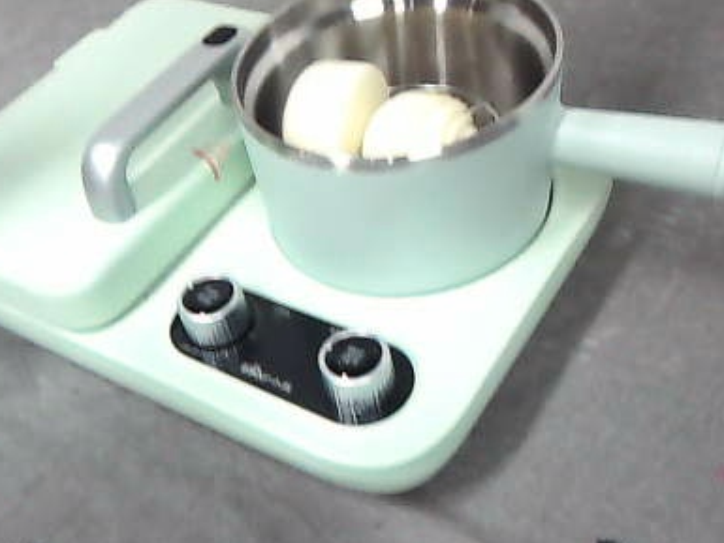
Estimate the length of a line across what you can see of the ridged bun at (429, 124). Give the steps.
Physical span ≈ 5.0 cm
Edges: (369, 124), (472, 124)
Span in pixels = 472 - 369 = 103 px
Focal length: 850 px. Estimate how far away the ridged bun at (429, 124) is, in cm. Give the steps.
Distance from the camera = focal length * physical span / span in pixels = 850 * 5.0 / 103 = 41.3 cm
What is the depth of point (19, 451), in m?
0.472
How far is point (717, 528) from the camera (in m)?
0.378
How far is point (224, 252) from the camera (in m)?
0.465
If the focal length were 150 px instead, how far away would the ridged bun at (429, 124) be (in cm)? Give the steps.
Distance from the camera = focal length * physical span / span in pixels = 150 * 5.0 / 103 = 7.3 cm
